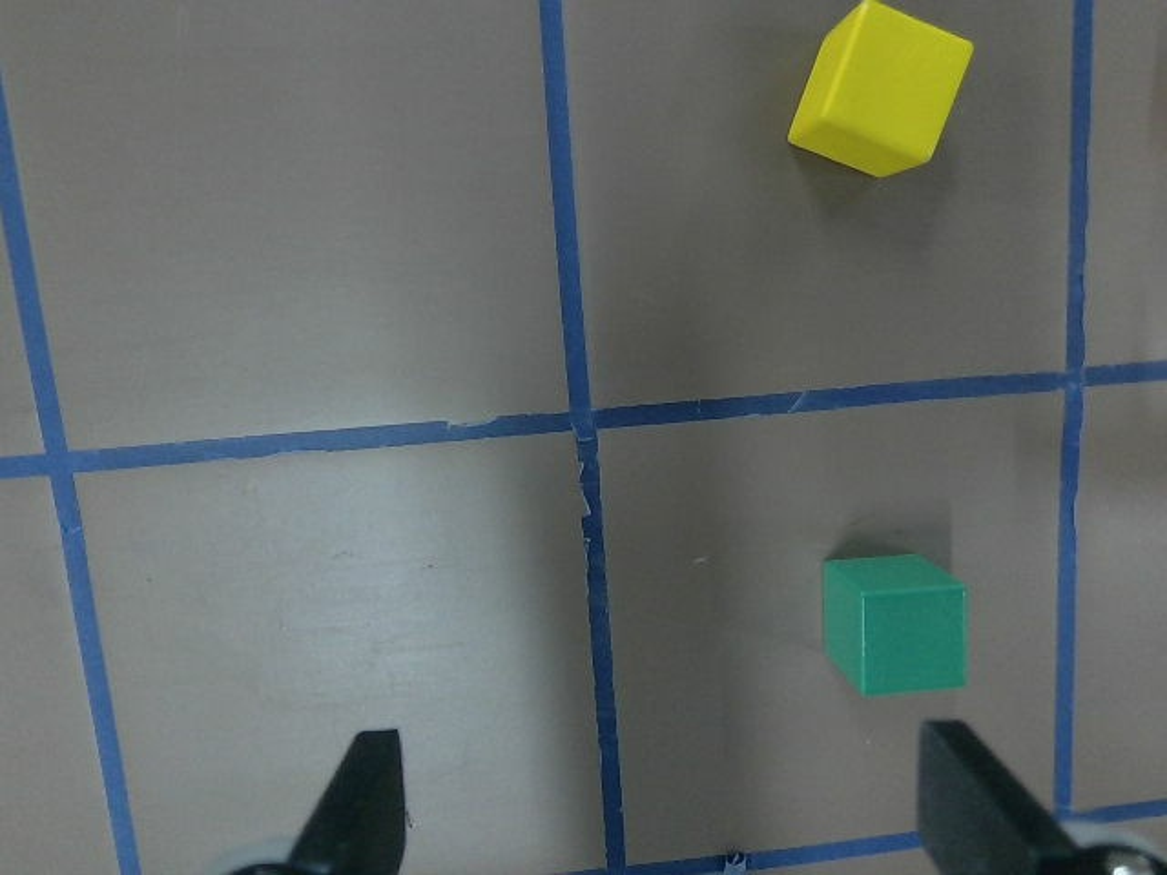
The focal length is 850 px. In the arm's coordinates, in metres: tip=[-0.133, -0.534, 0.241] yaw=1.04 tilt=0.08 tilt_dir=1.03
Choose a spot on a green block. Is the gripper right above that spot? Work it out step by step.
Green block: at (894, 609)
Where the gripper would land: (576, 503)
Error right in the picture ≈ 0.135 m
Error up in the picture ≈ -0.042 m
Picture right, in the arm's axes = (cos(yaw), sin(yaw)) = (cos(1.04), sin(1.04)) = (0.506, 0.862)
Picture up, in the arm's axes = (-sin(yaw), cos(yaw)) = (-0.862, 0.506)
Move = error right · picture right + error up · picture up = 0.135 · (0.506, 0.862) + (-0.042) · (-0.862, 0.506) = (0.105, 0.095) m
Goal = tip + move = (-0.133, -0.534) + (0.105, 0.095) = (-0.028, -0.439) m
Distance to move = √(0.105² + 0.095²) = 0.142 m
Lined up (within 0.02 m)? 0.142 ≥ 0.02, so no
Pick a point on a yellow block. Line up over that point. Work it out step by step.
Yellow block: at (888, 72)
Where the gripper would land: (576, 503)
Error right in the picture ≈ 0.124 m
Error up in the picture ≈ 0.180 m
Picture right, in the arm's axes = (cos(yaw), sin(yaw)) = (cos(1.04), sin(1.04)) = (0.506, 0.862)
Picture up, in the arm's axes = (-sin(yaw), cos(yaw)) = (-0.862, 0.506)
Move = error right · picture right + error up · picture up = 0.124 · (0.506, 0.862) + 0.180 · (-0.862, 0.506) = (-0.092, 0.198) m
Goal = tip + move = (-0.133, -0.534) + (-0.092, 0.198) = (-0.225, -0.336) m
Distance to move = √((-0.092)² + 0.198²) = 0.218 m
Lined up before the move (within 0.02 m)? 0.218 ≥ 0.02, so no
